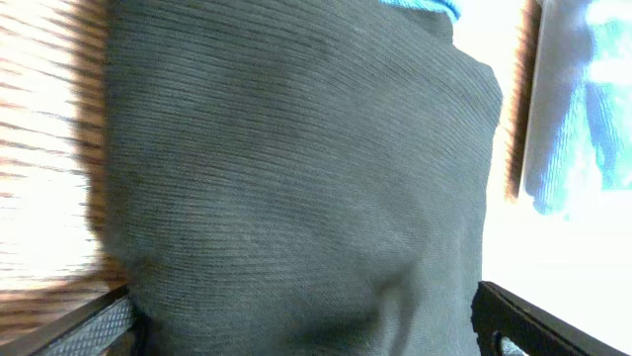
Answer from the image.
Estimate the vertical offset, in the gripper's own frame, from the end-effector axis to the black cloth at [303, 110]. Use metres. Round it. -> Up 0.05 metres.
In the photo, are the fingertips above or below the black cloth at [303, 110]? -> Below.
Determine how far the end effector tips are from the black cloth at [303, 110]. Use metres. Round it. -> ~0.05 metres.
